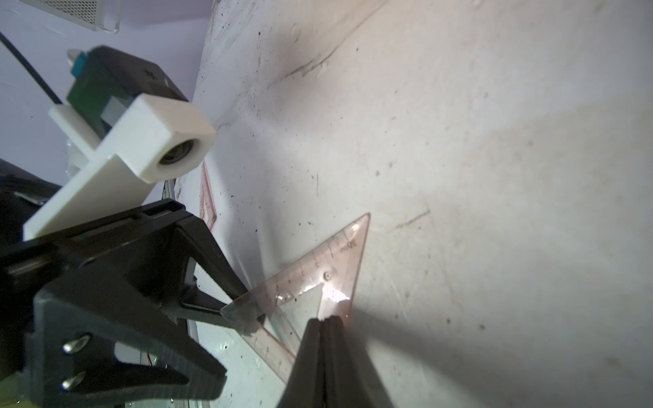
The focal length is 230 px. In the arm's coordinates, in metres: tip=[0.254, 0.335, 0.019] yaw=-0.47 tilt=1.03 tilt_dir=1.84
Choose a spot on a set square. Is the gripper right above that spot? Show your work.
Set square: pixel (338, 268)
Going straight down, the gripper lands at: (324, 329)
Offset right in the image ≈ 0.003 m
Offset up in the image ≈ 0.023 m
Image right, in the arm's axes = (cos(yaw), sin(yaw)) = (cos(-0.47), sin(-0.47)) = (0.892, -0.453)
Image up, in the arm's axes = (-sin(yaw), cos(yaw)) = (0.453, 0.892)
Move = offset right × image right + offset up × image up = 0.003 × (0.892, -0.453) + 0.023 × (0.453, 0.892) = (0.013, 0.019) m
New position = tip + move = (0.254, 0.335) + (0.013, 0.019) = (0.267, 0.354) m
Length of the move = √(0.013² + 0.019²) = 0.023 m
Lined up (within 0.02 m)? 0.023 ≥ 0.02, so no
